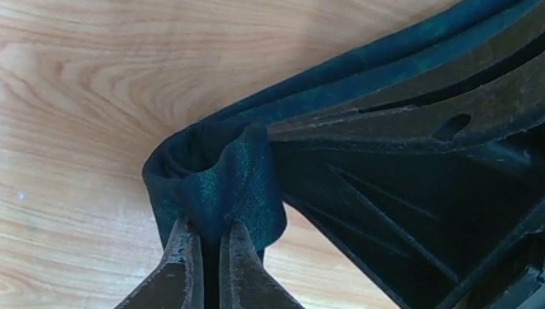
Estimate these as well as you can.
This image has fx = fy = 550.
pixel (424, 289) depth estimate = 161 millimetres.
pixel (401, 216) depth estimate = 158 millimetres.
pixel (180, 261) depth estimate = 106 millimetres.
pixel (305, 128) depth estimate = 165 millimetres.
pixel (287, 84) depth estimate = 236 millimetres.
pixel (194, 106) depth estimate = 222 millimetres.
